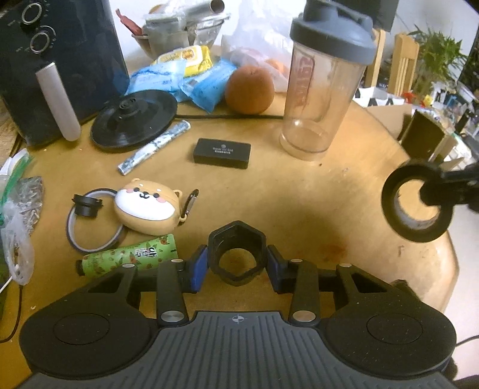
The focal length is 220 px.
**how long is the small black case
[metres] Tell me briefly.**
Approximately 0.07 meters.

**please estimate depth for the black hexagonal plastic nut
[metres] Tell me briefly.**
0.16 meters.

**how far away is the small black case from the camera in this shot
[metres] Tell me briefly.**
Maybe 0.27 meters.

